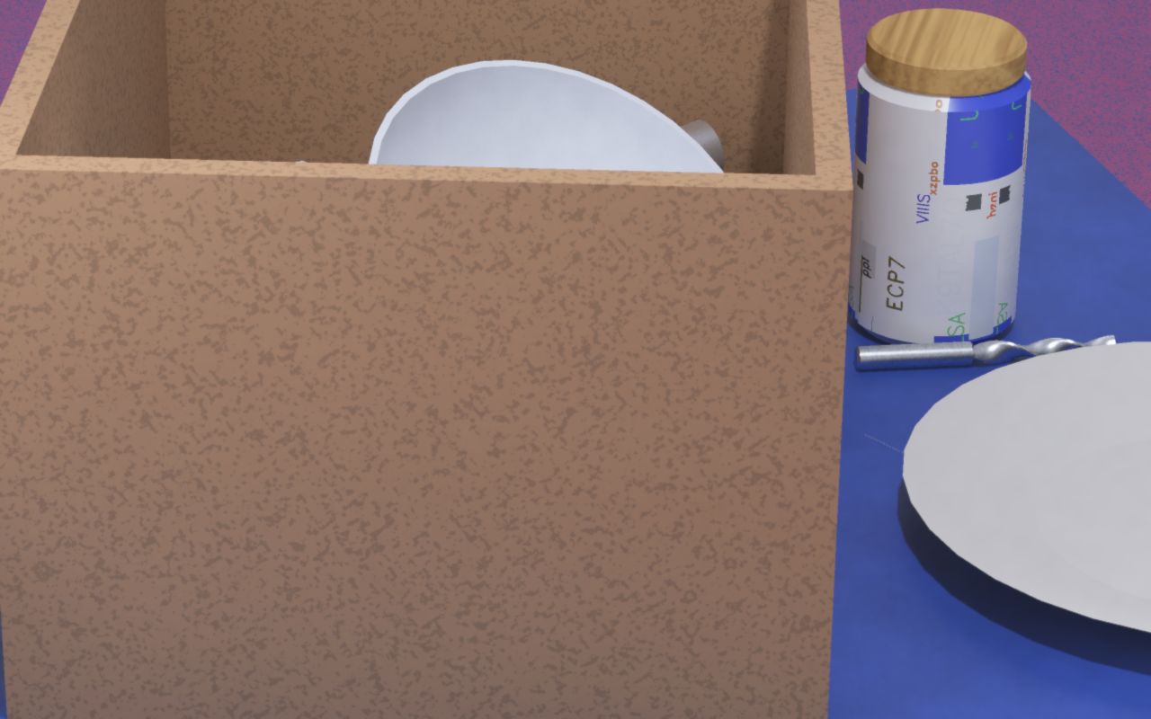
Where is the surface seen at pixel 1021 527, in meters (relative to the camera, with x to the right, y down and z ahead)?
(0.178, 0.067, 1.543)

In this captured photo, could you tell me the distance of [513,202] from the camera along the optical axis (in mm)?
1317

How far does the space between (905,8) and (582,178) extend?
131.60 inches

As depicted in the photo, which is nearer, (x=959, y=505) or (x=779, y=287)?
(x=779, y=287)

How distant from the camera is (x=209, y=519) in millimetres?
1375

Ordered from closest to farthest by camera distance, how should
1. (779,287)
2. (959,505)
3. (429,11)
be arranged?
1. (779,287)
2. (959,505)
3. (429,11)

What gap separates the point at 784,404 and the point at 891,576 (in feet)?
0.63

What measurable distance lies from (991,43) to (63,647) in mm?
509

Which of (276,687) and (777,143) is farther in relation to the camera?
(777,143)

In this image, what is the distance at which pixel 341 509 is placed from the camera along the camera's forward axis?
137.2 cm

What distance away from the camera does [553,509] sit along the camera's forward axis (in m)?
1.37

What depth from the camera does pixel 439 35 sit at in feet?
5.60

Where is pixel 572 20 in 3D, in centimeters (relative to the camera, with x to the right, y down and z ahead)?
(-0.1, -15.0, 170.1)

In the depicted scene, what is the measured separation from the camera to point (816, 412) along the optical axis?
134.8 cm

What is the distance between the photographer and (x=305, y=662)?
1.40 metres

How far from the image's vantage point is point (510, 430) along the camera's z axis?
1.35 m

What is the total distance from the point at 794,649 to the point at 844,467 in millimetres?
221
